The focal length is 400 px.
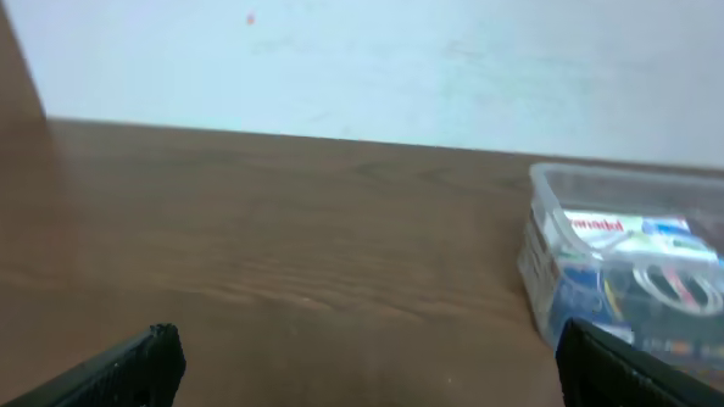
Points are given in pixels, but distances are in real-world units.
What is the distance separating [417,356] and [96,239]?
32.1 cm

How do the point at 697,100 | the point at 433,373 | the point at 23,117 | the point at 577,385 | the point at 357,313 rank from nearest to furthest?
the point at 577,385 → the point at 433,373 → the point at 357,313 → the point at 697,100 → the point at 23,117

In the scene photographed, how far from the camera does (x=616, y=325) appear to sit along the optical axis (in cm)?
28.0

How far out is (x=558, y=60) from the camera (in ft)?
1.762

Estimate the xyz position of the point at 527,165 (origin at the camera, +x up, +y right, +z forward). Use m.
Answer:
(0.056, 0.240, 0.575)

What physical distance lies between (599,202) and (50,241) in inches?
20.20

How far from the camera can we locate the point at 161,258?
1.184ft

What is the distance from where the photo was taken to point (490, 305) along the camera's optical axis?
333mm

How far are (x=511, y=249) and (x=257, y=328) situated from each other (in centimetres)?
25.6

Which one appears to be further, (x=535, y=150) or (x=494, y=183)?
(x=535, y=150)

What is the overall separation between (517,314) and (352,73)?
399 mm

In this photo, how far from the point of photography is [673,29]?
506 millimetres

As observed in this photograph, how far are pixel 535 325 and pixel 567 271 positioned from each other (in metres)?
0.076

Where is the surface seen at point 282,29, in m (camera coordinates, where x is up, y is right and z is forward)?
(0.243, -0.112, 0.549)

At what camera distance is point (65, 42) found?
1.927 feet

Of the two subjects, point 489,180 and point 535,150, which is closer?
point 489,180

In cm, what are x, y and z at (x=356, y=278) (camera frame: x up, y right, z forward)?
(-6.7, -0.5, 35.4)

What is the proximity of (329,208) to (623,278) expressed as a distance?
0.286 m

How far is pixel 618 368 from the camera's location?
7.3 cm

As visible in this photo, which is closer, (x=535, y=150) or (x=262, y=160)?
(x=262, y=160)

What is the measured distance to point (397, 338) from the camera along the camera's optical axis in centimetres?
29.9

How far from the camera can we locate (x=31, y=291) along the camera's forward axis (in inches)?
12.52

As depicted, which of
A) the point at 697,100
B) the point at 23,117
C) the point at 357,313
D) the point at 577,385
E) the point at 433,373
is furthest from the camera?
the point at 23,117
